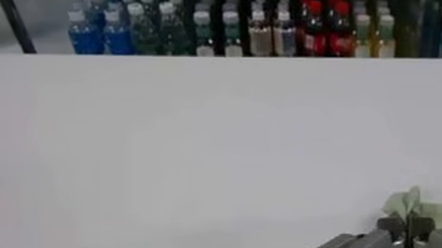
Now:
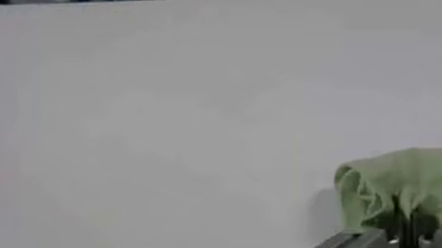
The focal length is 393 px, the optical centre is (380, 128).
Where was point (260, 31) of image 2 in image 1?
[274, 115]
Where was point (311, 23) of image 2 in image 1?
[344, 105]
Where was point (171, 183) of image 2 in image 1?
out of view
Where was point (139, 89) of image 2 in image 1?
[78, 216]
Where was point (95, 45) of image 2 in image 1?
[43, 125]
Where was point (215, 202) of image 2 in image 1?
out of view
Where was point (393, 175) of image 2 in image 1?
out of view
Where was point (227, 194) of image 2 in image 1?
out of view
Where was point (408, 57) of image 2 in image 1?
out of view
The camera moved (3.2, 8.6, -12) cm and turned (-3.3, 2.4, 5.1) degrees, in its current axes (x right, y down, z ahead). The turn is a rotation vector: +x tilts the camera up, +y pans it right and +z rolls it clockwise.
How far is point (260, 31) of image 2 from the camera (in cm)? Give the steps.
Match in image 1: (274, 115)
Lens distortion: small
Without the rotation = (274, 115) rotated by (3.3, -2.4, -5.1) degrees = (254, 102)
Shift in y = 102 − 31 = 71 px
Pixels from centre = 102 − 128 = -26 px
Depth = (focal length × move down − pixels from centre × move ahead) ÷ shift = (393 × 8.6 − (-26) × (-12)) ÷ 71 = (3379.8 − 312) ÷ 71 = 3067.8 ÷ 71 = 43.2 cm
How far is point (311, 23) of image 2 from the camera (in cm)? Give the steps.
Match in image 1: (344, 105)
Lens distortion: small
Without the rotation = (344, 105) rotated by (3.3, -2.4, -5.1) degrees = (324, 86)
Shift in y = 86 − 23 = 63 px
Pixels from centre = 86 − 128 = -42 px
Depth = (focal length × move down − pixels from centre × move ahead) ÷ shift = (393 × 8.6 − (-42) × (-12)) ÷ 63 = (3379.8 − 504) ÷ 63 = 2875.8 ÷ 63 = 45.6 cm
